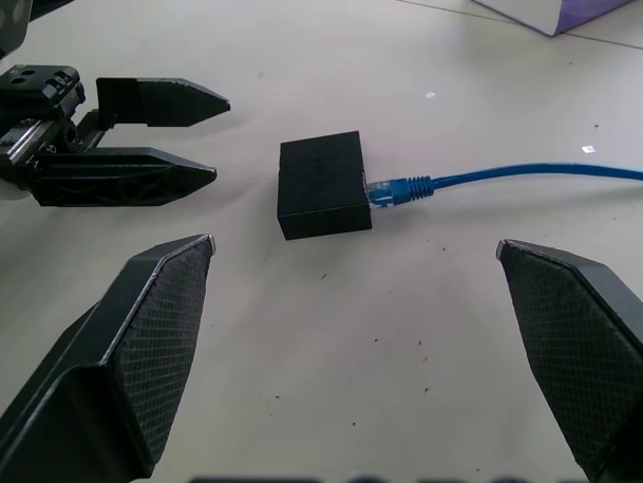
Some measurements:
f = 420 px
- How long would a straight line from the box at (321,185) to the plug at (393,187) be in cm? Leave out the unit.
= 3.5
- Please report the distance between the lens and the box at (321,185). Measure in cm. Leave out the unit.
= 20.9
- The plug at (393,187) is how far from the camera in cm? Leave out the unit.
= 20.4
